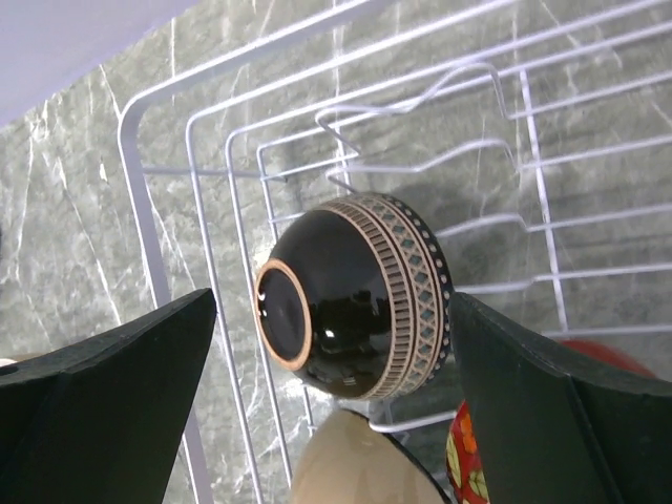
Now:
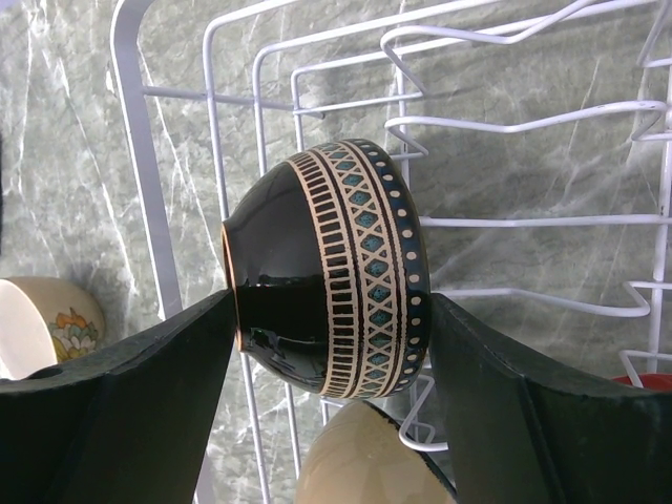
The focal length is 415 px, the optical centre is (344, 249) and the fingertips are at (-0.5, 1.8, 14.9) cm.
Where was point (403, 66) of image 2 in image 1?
[340, 135]
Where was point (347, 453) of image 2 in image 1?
[336, 449]
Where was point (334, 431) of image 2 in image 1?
[320, 437]
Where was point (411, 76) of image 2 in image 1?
[347, 141]
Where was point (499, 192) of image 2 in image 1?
[431, 223]
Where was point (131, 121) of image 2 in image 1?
[135, 197]
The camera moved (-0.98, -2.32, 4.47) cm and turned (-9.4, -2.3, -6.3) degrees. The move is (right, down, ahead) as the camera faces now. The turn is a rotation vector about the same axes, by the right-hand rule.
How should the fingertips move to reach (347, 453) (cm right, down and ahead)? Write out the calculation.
In image 1: (336, 449)
Lens distortion: small
Without the rotation = (336, 449) rotated by (9.4, 2.3, 6.3) degrees = (336, 370)
Parallax in y = 370 - 453 = -83 px
Pixels from centre = 370 - 249 = 121 px
Depth = (focal length · move down - pixels from centre · move ahead) / parallax = (415 · (-2.32) - 121 · 4.47) / (-83) = (-962.8 - 540.87) / (-83) = -1503.67 / (-83) = 18.1 cm
Right of the camera = (x - centre x) · depth / focal length = (347 - 344) · 18.1 / 415 = 0.1 cm
Down from the camera = (y - centre y) · depth / focal length = (453 - 249) · 18.1 / 415 = 8.9 cm
From the fingertips = (right, down, depth) - fingertips = (0.1, 8.9, 18.1) - (-0.5, 1.8, 14.9) = (0.6, 7.1, 3.2) cm
Between the fingers? no
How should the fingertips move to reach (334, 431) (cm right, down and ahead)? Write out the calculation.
In image 1: (320, 437)
Lens distortion: small
Without the rotation = (320, 437) rotated by (9.4, 2.3, 6.3) degrees = (322, 357)
Parallax in y = 357 - 431 = -74 px
Pixels from centre = 357 - 249 = 108 px
Depth = (focal length · move down - pixels from centre · move ahead) / parallax = (415 · (-2.32) - 108 · 4.47) / (-74) = (-962.8 - 482.76) / (-74) = -1445.56 / (-74) = 19.5 cm
Right of the camera = (x - centre x) · depth / focal length = (334 - 344) · 19.5 / 415 = -0.5 cm
Down from the camera = (y - centre y) · depth / focal length = (431 - 249) · 19.5 / 415 = 8.6 cm
From the fingertips = (right, down, depth) - fingertips = (-0.5, 8.6, 19.5) - (-0.5, 1.8, 14.9) = (0.0, 6.8, 4.6) cm
Between the fingers? no
